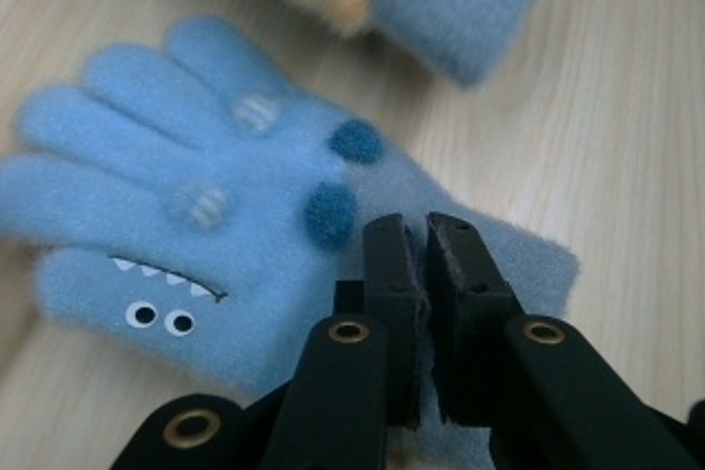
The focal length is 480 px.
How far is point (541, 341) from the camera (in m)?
0.068
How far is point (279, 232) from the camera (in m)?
0.094
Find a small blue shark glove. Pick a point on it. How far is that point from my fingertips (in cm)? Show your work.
Where the fingertips would meet: at (414, 257), depth: about 11.4 cm
Small blue shark glove: at (199, 185), depth: about 9.4 cm
Forward = object depth - fingertip depth = 9.4 - 11.4 = -2.0 cm
Right of the fingertips: about -4.4 cm
Down from the fingertips: about -1.5 cm
Straight-line distance = sqrt(forward^2 + right^2 + down^2) = sqrt((-2.0)^2 + (-4.4)^2 + (-1.5)^2) = 5.1 cm
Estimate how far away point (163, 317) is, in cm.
8.5
